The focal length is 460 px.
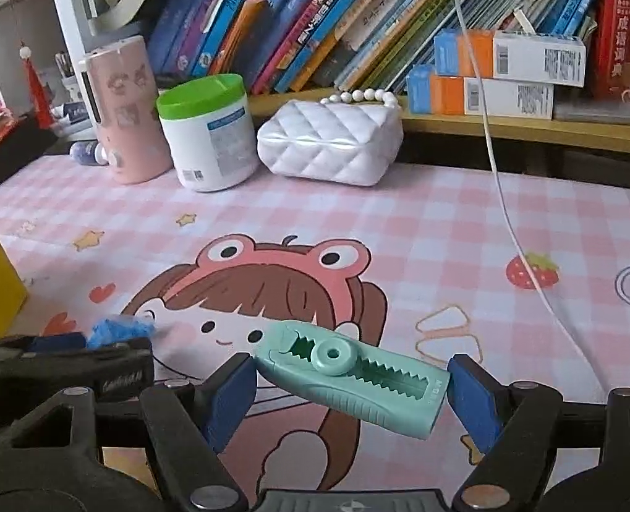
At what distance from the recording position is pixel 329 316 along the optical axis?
0.299 m

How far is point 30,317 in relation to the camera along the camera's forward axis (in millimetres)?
348

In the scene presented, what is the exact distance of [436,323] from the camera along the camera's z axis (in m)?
0.278

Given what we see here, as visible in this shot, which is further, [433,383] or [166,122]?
[166,122]

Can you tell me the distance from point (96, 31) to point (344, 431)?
1.976 ft

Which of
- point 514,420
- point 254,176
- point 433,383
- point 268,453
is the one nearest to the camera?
point 514,420

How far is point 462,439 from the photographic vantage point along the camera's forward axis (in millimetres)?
211

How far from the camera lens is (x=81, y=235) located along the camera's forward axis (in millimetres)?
446

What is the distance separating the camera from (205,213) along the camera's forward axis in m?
0.431

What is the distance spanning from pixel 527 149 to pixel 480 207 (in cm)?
10.7

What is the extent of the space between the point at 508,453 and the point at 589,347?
218mm

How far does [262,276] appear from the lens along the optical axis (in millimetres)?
344

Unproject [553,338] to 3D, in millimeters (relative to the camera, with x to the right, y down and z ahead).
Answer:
(143, 50, 249)

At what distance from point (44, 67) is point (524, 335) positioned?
1050 mm

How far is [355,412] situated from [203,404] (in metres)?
0.049

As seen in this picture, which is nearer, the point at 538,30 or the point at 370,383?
the point at 370,383

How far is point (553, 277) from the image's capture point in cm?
28.9

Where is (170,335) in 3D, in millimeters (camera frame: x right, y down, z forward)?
(-101, 55, 308)

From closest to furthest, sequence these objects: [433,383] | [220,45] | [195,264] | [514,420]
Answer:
[514,420] < [433,383] < [195,264] < [220,45]

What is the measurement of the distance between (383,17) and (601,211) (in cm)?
30.9

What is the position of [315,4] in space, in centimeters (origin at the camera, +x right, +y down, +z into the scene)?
(-0.4, -28.4, 46.8)

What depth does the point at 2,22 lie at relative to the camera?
2.374ft

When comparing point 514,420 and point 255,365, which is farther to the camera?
point 255,365
